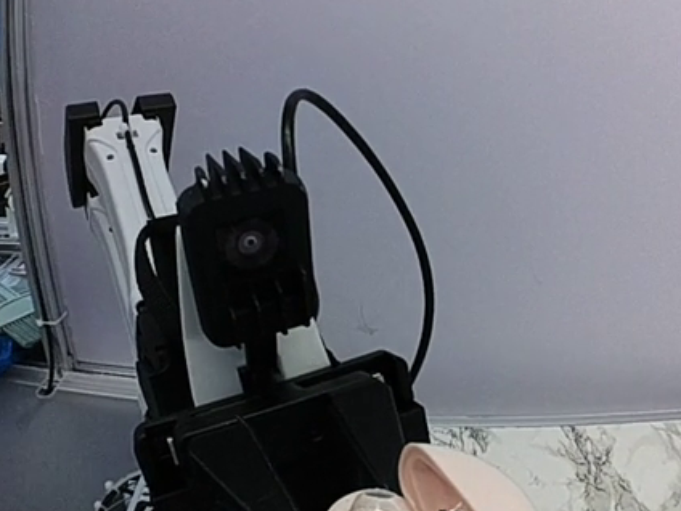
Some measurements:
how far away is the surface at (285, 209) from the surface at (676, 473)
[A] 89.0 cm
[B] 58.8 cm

[B] 58.8 cm

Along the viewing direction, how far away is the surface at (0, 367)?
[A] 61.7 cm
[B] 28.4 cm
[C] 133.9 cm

[A] 61.7 cm

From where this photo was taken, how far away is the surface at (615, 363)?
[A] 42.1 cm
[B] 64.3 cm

[B] 64.3 cm

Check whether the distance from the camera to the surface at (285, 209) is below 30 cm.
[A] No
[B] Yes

[B] Yes

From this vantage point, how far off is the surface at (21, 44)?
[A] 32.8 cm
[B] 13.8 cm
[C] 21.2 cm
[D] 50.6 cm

[D] 50.6 cm

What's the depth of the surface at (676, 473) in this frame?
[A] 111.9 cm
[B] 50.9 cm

[B] 50.9 cm

